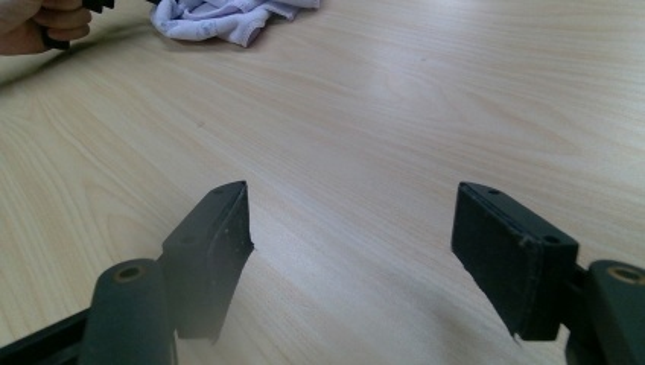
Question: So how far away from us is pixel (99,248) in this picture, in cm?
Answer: About 18 cm

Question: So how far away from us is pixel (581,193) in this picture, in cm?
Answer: About 14 cm

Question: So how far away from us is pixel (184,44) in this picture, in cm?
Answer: About 32 cm

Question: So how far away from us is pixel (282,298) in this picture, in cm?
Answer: About 14 cm

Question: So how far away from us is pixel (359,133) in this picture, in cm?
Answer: About 19 cm

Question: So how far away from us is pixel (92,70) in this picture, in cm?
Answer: About 33 cm

